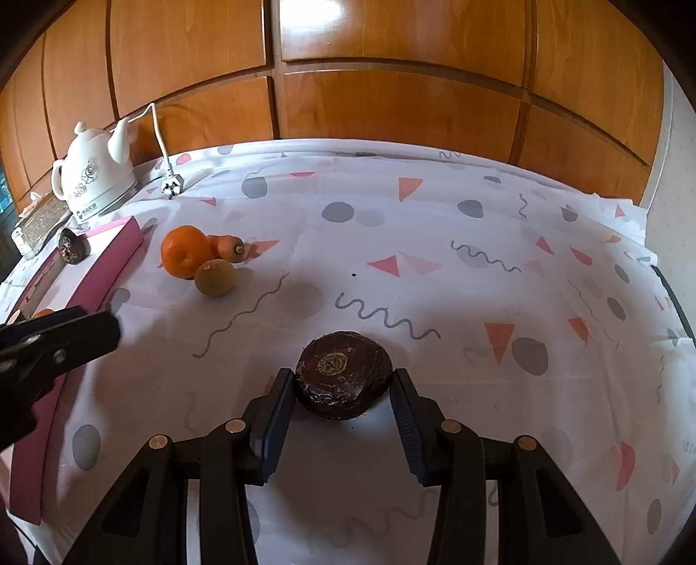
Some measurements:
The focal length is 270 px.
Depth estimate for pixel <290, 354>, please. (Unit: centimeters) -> 14.2
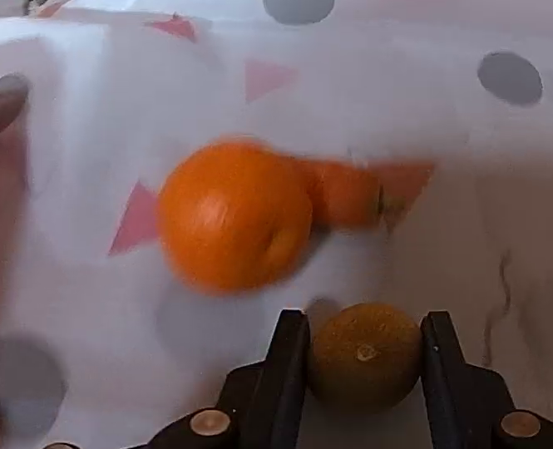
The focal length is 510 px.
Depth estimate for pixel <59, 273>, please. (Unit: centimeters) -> 14.1
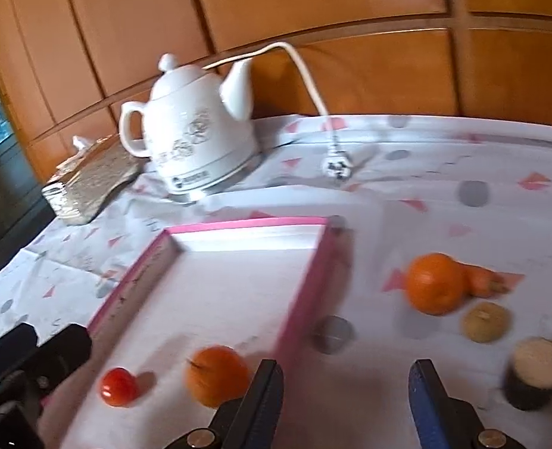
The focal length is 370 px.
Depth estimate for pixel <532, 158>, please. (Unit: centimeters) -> 32.5
